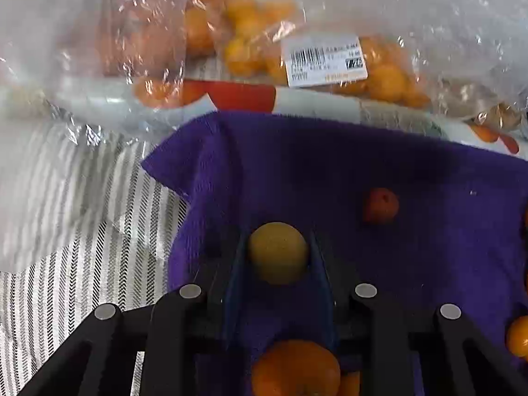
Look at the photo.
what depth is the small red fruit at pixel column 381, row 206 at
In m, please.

0.152m

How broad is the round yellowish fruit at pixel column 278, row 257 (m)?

0.024m

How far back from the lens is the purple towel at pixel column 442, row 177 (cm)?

17.7cm

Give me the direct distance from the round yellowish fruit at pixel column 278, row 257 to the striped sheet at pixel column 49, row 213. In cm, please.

13.7cm

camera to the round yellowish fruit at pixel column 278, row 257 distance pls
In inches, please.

4.4in

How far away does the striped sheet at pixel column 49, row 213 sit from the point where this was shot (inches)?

5.0in

